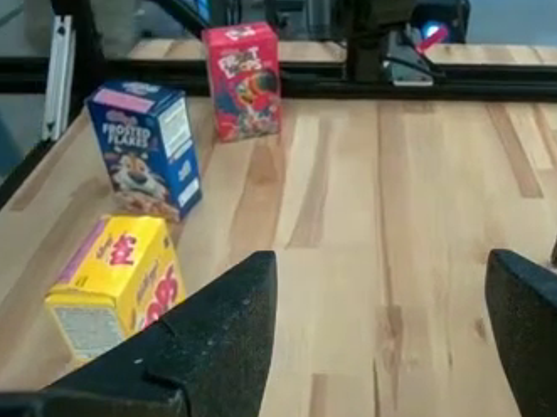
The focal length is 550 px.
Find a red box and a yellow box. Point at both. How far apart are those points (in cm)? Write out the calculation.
Red box: at (243, 46), depth ≈ 57.2 cm
Yellow box: at (116, 290), depth ≈ 28.9 cm
Gap across the image ≈ 20.2 cm
Depth gap = 57.2 − 28.9 = 28.3 cm
Total distance = √(gap across the image² + depth gap²) = √(20.2² + 28.3²) = 34.8 cm
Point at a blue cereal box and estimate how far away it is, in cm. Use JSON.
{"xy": [138, 115], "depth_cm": 45.3}
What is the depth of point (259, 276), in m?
0.090
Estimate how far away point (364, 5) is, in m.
0.638
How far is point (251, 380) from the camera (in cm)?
8.5
